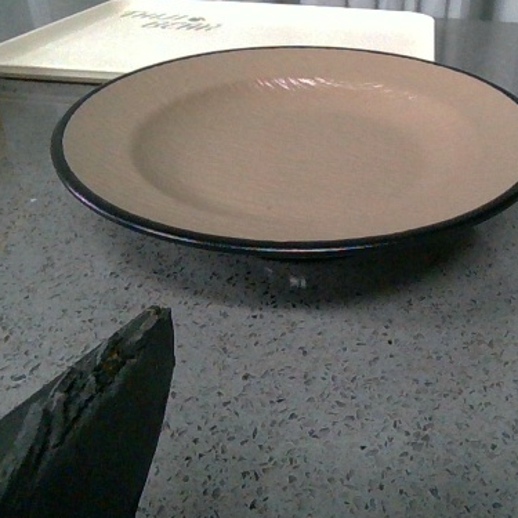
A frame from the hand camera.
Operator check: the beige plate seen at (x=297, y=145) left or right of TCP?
left

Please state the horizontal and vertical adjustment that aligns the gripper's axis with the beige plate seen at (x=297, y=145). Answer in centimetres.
left by 3.2 centimetres, down by 5.4 centimetres

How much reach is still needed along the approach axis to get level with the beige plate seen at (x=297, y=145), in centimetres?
19.8 centimetres

